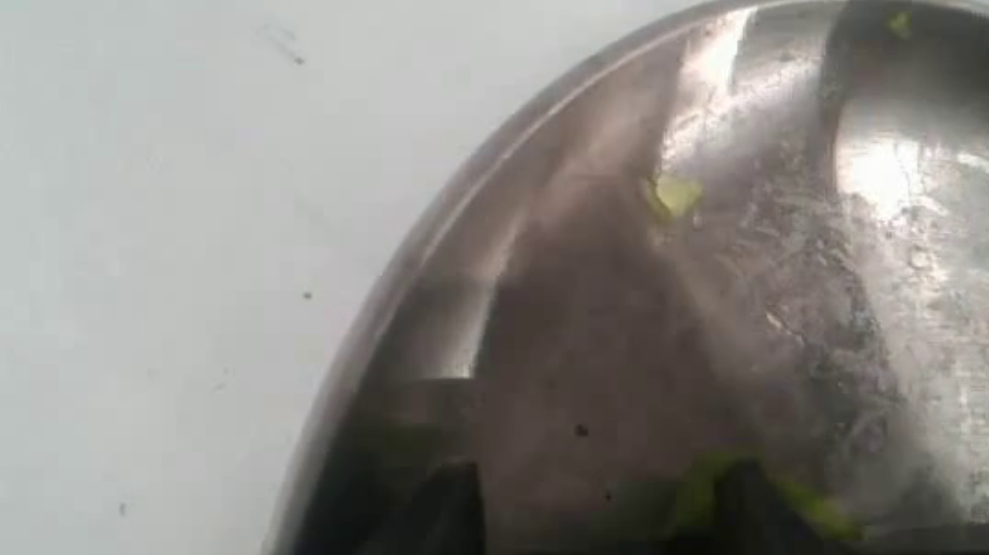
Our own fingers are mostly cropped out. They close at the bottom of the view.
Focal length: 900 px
**Question:** What's the planar correction from the current tool axis to the plate at (954, 225)?
A) right by 63 millimetres, then down by 27 millimetres B) left by 63 millimetres, then down by 27 millimetres C) left by 63 millimetres, then up by 27 millimetres D) right by 63 millimetres, then up by 27 millimetres
**Answer:** D

**Question:** Along the line the hand is pointing, how far ahead of the fingertips does the plate at (954, 225) lie?
A) 16 millimetres B) 29 millimetres C) 52 millimetres
**Answer:** C

